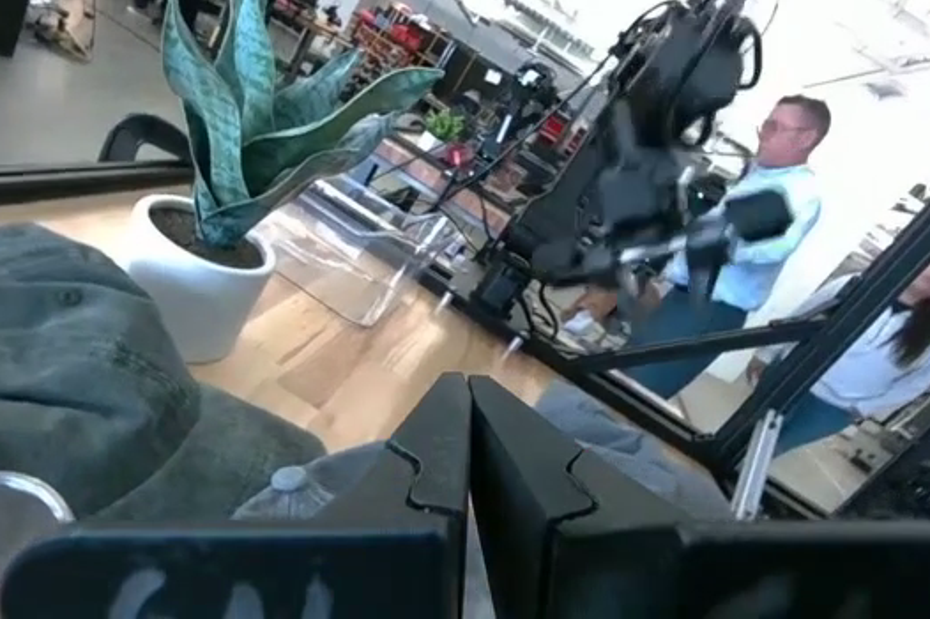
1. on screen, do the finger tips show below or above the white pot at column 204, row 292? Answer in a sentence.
In the photo, the finger tips are below the white pot at column 204, row 292.
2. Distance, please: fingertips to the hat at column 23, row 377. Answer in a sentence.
That's about 9 inches.
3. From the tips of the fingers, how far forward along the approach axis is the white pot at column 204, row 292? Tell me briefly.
Approx. 9 inches.
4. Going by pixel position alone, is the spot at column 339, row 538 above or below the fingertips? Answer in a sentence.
In the image, the spot at column 339, row 538 is below the fingertips.
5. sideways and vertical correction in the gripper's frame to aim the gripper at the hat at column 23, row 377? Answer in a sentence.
It's 7 inches to the left and 2 inches down.
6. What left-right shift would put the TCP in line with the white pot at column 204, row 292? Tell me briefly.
Best guess: 6 inches to the left.
